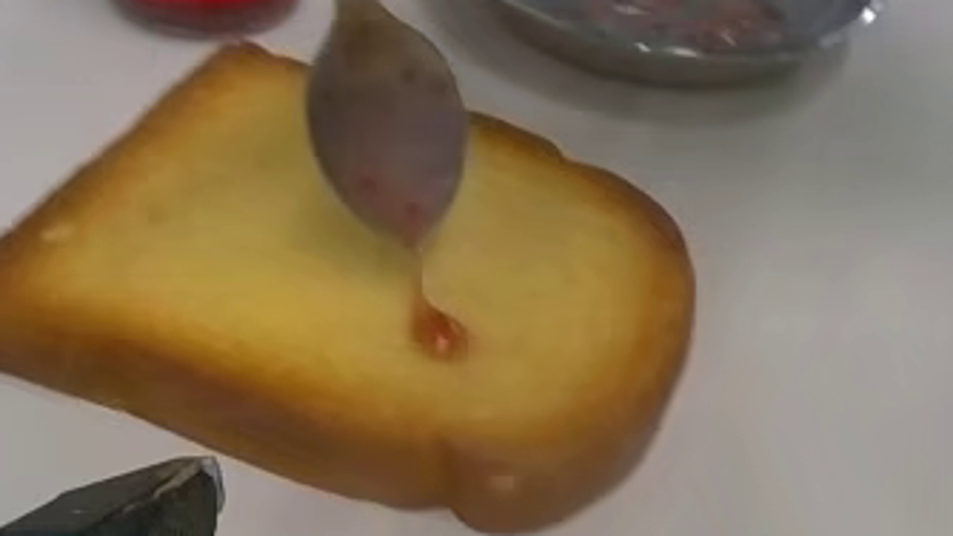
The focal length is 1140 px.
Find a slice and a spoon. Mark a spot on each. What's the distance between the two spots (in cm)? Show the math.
Slice: at (192, 286), depth ≈ 22.9 cm
Spoon: at (383, 106), depth ≈ 21.4 cm
Gap in the image plane ≈ 5.2 cm
Depth gap = 22.9 - 21.4 = 1.5 cm
Total distance = √(gap in the image plane² + depth gap²) = √(5.2² + 1.5²) = 5.4 cm
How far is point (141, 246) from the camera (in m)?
0.236
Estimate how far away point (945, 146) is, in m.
0.331
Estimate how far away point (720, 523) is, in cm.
23.0
